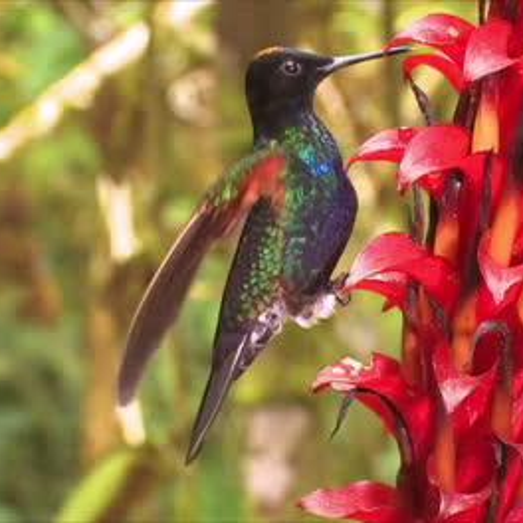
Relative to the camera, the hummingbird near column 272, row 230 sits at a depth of 41.3 centimeters.
